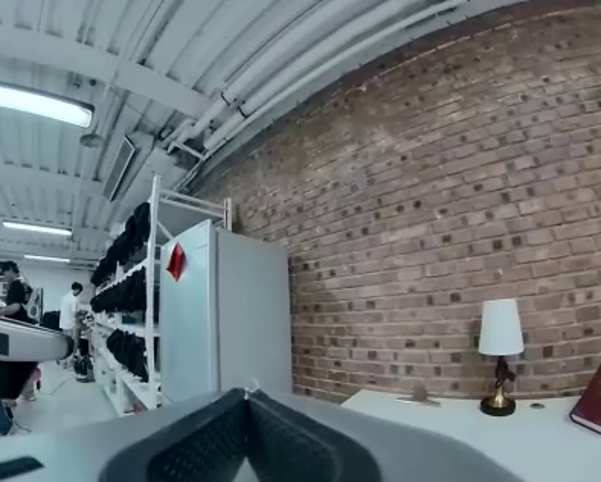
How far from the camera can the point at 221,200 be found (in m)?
1.933

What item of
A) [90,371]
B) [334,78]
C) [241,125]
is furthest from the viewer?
[90,371]

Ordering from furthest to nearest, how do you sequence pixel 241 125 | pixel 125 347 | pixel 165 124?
pixel 165 124, pixel 241 125, pixel 125 347

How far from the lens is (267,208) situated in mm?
1583

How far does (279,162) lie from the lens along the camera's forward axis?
1599 millimetres

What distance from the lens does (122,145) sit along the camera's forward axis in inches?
66.08

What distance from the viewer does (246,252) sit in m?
1.053

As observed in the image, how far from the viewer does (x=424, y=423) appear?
616 mm

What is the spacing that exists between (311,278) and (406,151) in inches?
31.67

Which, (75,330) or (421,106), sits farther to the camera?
(75,330)

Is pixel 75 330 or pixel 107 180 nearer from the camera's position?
pixel 107 180

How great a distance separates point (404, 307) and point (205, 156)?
74.54 inches

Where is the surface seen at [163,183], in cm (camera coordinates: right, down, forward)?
(-147.0, -68.0, 223.3)

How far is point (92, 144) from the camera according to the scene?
132.6cm

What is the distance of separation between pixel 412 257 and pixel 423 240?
0.085 m

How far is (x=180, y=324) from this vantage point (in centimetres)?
90.0

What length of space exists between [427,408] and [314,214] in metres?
1.070

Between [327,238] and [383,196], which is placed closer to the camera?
[383,196]

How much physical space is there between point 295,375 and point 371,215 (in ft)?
3.156

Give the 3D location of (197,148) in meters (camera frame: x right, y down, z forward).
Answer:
(-0.900, -0.876, 1.917)

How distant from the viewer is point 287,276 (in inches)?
50.62

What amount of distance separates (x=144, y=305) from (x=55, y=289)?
541.6cm

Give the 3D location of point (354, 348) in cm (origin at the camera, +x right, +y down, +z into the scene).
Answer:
(28.0, 50.9, 106.1)
